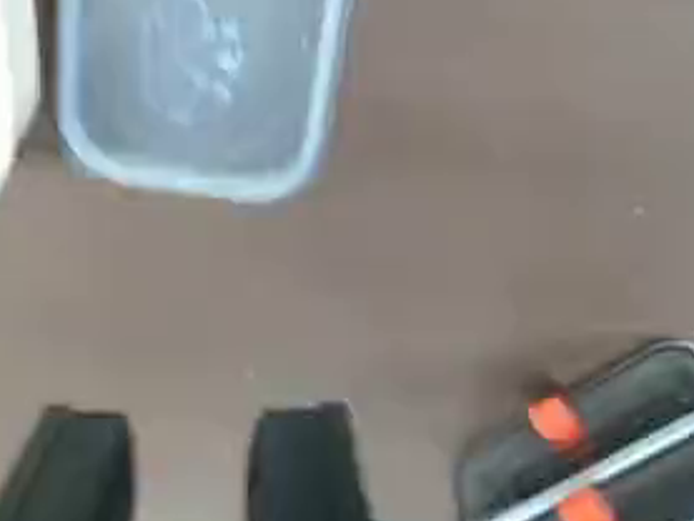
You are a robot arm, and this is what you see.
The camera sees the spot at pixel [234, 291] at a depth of 44.5 cm.
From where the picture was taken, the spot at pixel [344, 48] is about 38.5 cm away.
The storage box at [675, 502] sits 39.0 cm from the camera.
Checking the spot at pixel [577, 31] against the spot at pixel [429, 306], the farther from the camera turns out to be the spot at pixel [429, 306].
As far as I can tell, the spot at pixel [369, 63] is 38.9 cm from the camera.
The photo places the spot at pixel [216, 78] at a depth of 39.3 cm.
